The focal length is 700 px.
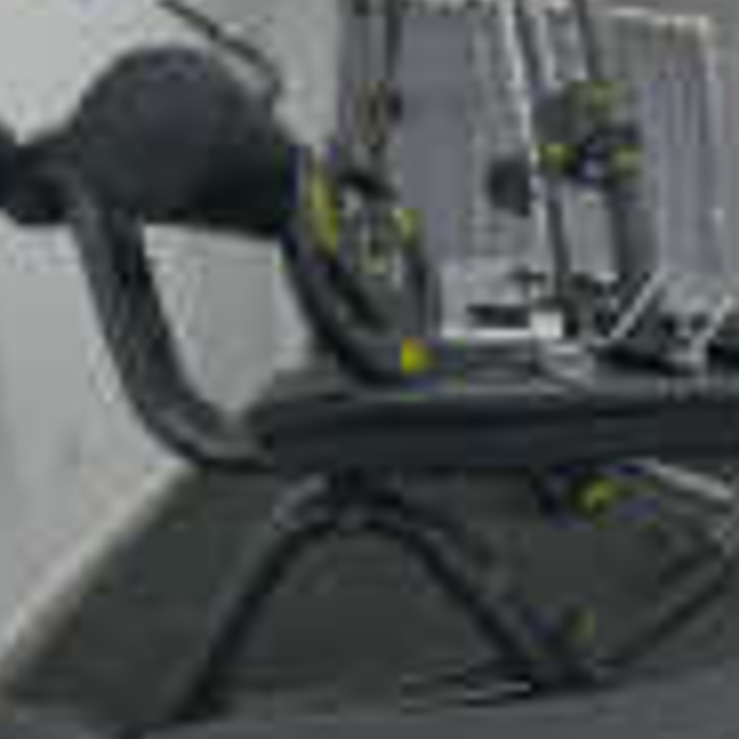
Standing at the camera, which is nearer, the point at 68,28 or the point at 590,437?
the point at 590,437

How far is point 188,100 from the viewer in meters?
0.472

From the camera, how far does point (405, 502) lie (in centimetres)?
81.7

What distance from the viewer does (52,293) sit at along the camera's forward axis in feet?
4.705

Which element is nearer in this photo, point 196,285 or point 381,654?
point 381,654

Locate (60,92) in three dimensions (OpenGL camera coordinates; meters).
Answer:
(-0.697, 0.673, -1.409)

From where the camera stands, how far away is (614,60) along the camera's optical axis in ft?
6.287

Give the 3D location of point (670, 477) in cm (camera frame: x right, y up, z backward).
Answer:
(97.5, -31.8, -211.7)

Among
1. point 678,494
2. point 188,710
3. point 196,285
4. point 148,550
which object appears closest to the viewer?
point 188,710

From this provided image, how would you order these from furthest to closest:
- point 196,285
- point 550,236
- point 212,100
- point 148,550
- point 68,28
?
point 550,236, point 196,285, point 148,550, point 68,28, point 212,100

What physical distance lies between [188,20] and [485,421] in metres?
0.605

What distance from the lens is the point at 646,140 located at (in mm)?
4117

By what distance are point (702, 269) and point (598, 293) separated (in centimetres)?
251.1

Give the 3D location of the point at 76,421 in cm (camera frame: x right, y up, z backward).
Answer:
(-68.2, -9.5, -154.1)

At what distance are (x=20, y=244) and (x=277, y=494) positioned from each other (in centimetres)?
113.7

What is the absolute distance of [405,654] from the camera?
127.1 centimetres

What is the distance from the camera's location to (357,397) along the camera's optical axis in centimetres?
67.4

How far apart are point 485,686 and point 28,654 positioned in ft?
2.976

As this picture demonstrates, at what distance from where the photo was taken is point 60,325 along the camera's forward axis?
1479 mm

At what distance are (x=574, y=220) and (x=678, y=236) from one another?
879 mm

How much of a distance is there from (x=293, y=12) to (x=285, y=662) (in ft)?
11.181

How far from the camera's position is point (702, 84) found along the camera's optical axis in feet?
13.139
